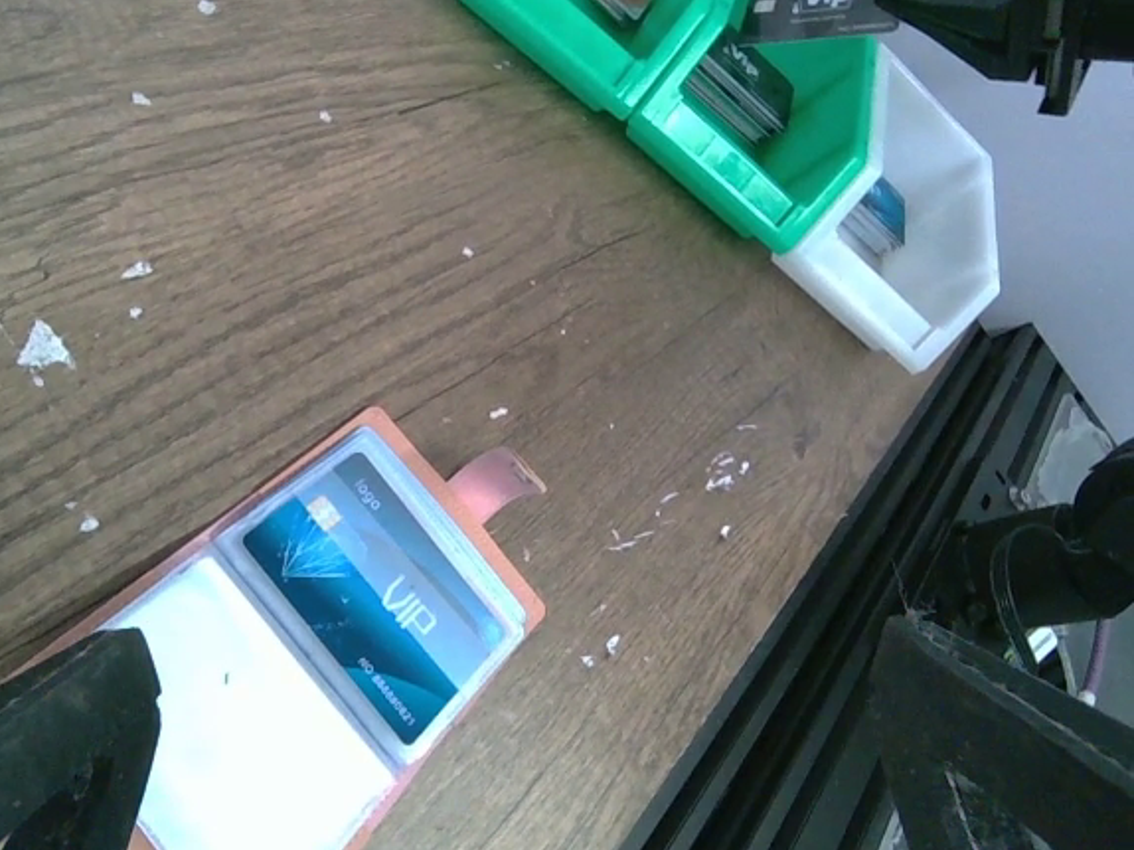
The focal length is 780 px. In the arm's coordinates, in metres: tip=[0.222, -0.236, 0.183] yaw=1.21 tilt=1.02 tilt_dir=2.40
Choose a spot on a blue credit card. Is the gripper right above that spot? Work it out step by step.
Blue credit card: at (346, 552)
Spot straight below the gripper: (224, 739)
Error right in the picture ≈ 0.033 m
Error up in the picture ≈ 0.058 m
Picture right, in the arm's axes = (cos(yaw), sin(yaw)) = (cos(1.21), sin(1.21)) = (0.353, 0.936)
Picture up, in the arm's axes = (-sin(yaw), cos(yaw)) = (-0.936, 0.353)
Move = error right · picture right + error up · picture up = 0.033 · (0.353, 0.936) + 0.058 · (-0.936, 0.353) = (-0.043, 0.051) m
Goal = tip + move = (0.222, -0.236) + (-0.043, 0.051) = (0.179, -0.185) m
Distance to move = √((-0.043)² + 0.051²) = 0.067 m
Lined up (within 0.02 m)? 0.067 ≥ 0.02, so no
